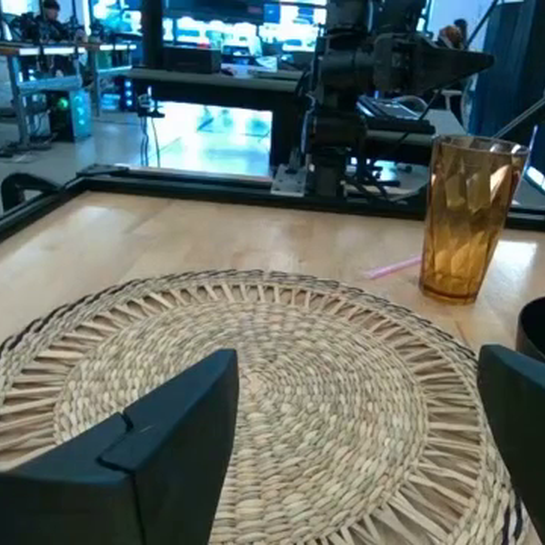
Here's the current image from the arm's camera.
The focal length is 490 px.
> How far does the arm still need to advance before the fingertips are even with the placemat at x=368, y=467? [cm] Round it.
14 centimeters.
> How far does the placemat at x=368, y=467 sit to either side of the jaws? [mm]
24 millimeters to the right.
